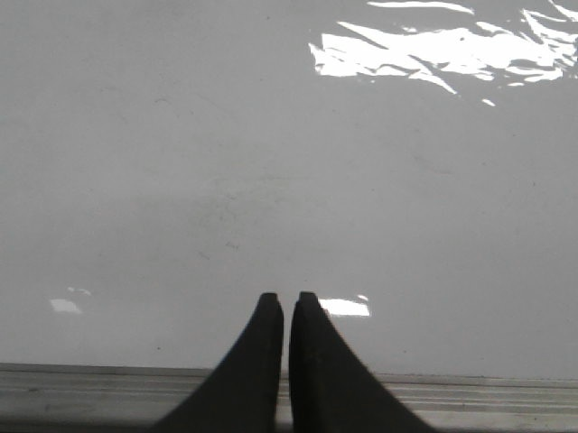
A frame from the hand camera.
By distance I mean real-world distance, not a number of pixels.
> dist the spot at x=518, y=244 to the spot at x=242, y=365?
14.3 cm
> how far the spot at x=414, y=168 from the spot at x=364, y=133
2.5 cm
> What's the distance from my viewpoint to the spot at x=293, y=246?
18.3 cm
